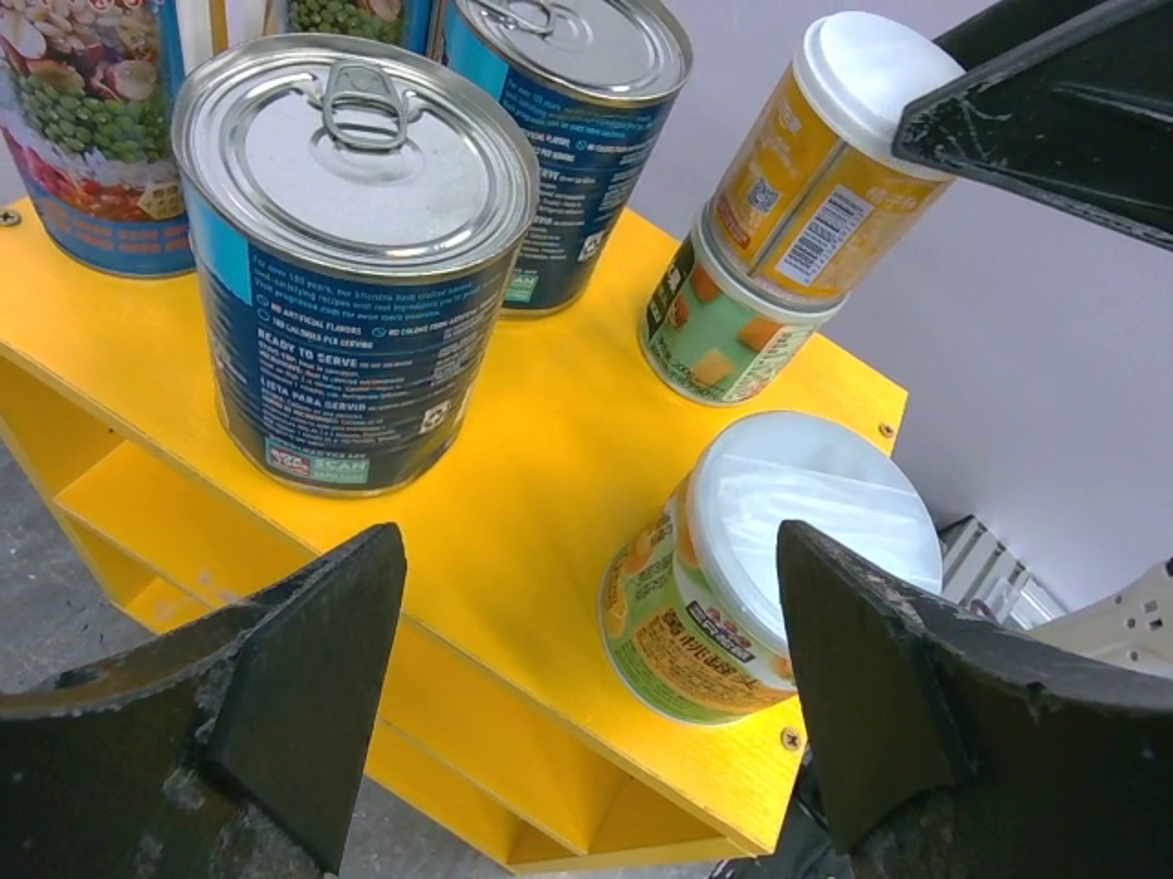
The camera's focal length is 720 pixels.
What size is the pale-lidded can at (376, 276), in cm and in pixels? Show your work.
Physical span ≈ 13.1 cm
Endpoints: (335, 37), (412, 477)
Span in the image = √((412 − 335)² + (477 − 37)²) = 447 px
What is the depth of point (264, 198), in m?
0.157
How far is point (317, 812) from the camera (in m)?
0.100
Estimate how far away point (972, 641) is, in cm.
8.2
